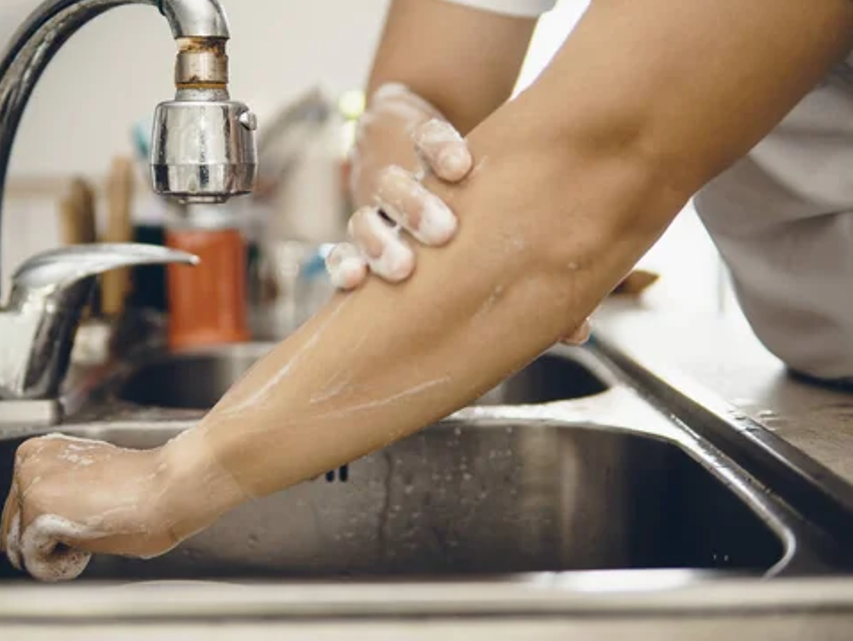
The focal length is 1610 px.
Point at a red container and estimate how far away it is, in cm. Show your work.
Position in the image: (207, 290)
Opposite edges: (204, 345), (211, 231)
Size in pixels = √((211 - 204)² + (345 - 231)²) = 114 px
Actual size ≈ 8.4 cm
Depth = focal length · actual size / size in pixels = 1610 · 8.4 / 114 = 118.6 cm
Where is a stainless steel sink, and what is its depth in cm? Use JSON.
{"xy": [373, 511], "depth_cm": 86.5}
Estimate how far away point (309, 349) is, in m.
0.691
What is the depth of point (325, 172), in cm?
161.3
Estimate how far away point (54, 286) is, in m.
0.867
